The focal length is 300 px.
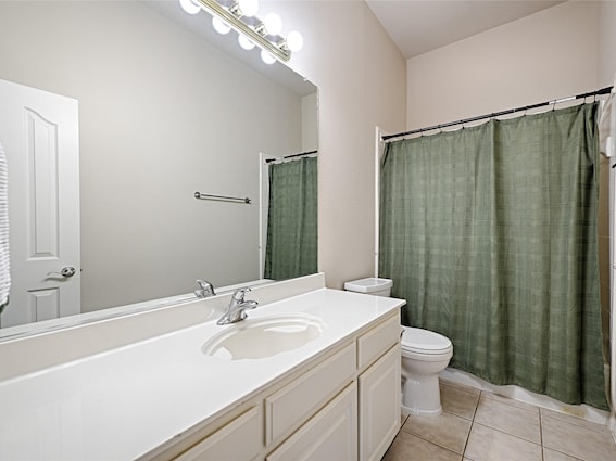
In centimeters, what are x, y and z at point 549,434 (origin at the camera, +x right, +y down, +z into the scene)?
(131, 111, 157)

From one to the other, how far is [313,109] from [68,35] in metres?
1.13

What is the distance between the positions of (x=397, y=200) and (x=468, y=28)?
1605 mm

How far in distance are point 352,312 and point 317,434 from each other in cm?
48

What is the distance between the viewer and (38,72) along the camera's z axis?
0.80 meters

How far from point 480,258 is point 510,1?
194 centimetres

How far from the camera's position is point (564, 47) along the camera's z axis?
2.19 m

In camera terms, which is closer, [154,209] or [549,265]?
[154,209]

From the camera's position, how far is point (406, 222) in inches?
90.3

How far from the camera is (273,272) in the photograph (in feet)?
4.92

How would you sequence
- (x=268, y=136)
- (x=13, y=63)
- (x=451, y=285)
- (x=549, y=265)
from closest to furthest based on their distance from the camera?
(x=13, y=63)
(x=268, y=136)
(x=549, y=265)
(x=451, y=285)

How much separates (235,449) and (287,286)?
0.90m

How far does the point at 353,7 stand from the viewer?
6.83 feet

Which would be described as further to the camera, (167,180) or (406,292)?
(406,292)

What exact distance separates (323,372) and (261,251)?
2.29 ft

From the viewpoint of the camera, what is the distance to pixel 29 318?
0.79 metres

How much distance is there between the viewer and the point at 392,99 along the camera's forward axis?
2651 mm

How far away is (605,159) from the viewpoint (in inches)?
72.2

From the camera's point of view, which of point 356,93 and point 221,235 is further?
point 356,93

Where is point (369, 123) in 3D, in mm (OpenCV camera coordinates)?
(481, -830, 2274)

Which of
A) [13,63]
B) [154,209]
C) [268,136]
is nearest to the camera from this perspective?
[13,63]

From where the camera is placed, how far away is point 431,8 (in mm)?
2239

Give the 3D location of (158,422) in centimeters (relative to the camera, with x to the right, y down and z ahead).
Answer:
(-27, 35, 55)
